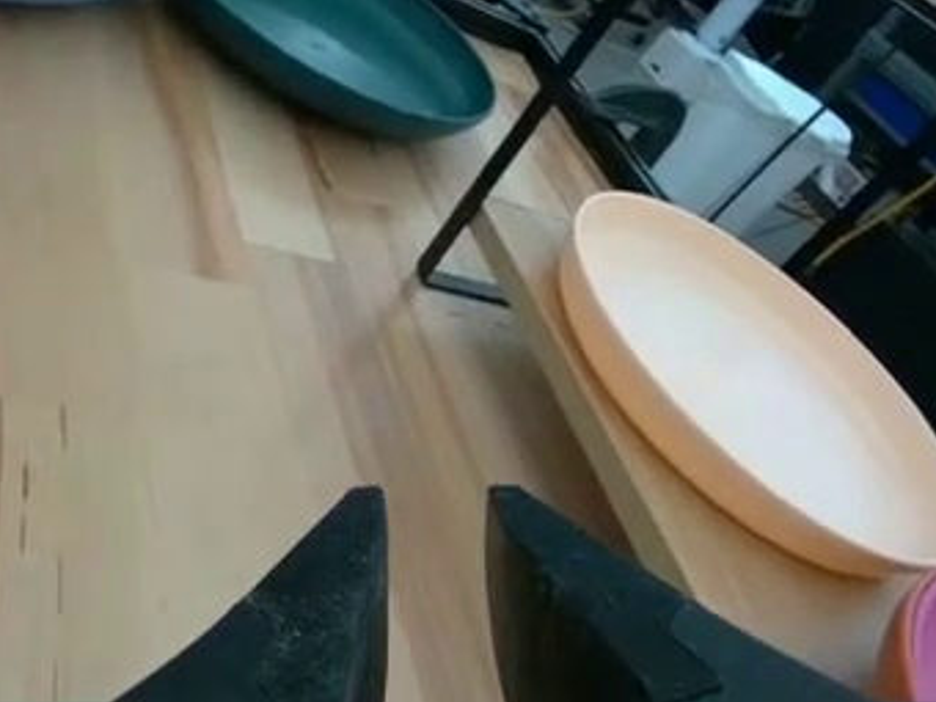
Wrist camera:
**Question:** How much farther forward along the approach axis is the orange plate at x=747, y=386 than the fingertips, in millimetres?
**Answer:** Around 228 mm forward.

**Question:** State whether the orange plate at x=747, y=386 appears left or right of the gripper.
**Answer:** right

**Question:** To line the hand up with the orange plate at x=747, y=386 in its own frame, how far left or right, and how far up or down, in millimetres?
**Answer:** Move the gripper 139 mm right and 74 mm down.

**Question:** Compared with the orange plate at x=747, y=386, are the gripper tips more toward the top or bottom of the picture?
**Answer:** The gripper tips are closer to the bottom edge than the orange plate at x=747, y=386.

